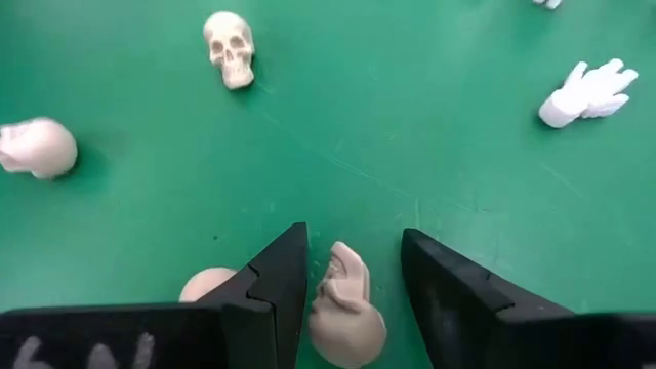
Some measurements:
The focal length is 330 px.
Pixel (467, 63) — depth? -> 12.6 cm
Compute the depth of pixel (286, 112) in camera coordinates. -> 12.2 cm
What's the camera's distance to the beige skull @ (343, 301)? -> 8.9 cm
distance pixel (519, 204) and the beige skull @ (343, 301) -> 6.6 cm
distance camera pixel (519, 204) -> 10.8 cm
